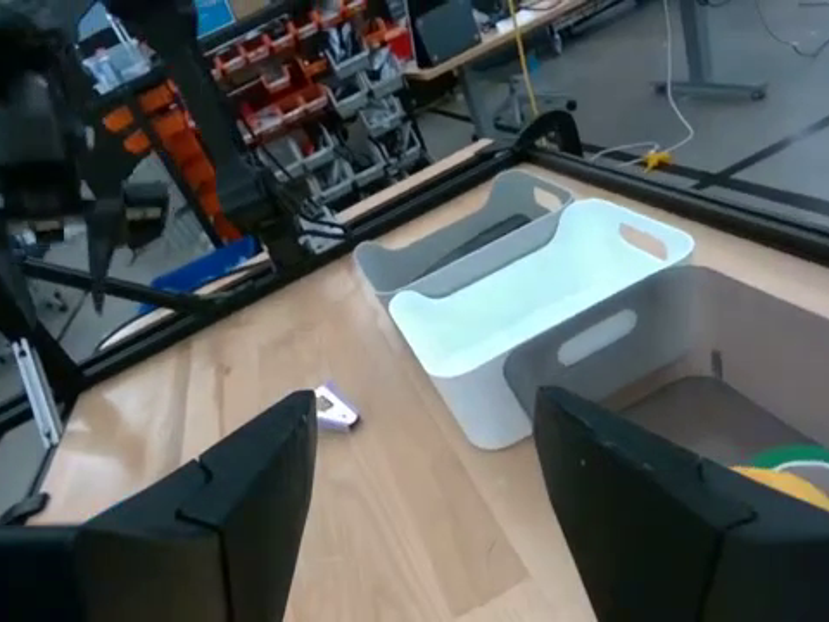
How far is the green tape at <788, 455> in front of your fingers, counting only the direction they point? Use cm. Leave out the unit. 13.7
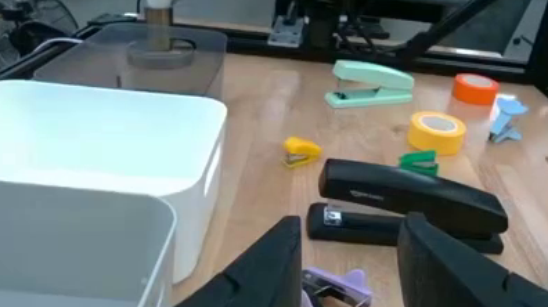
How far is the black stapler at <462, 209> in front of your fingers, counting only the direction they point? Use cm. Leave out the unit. 20.4
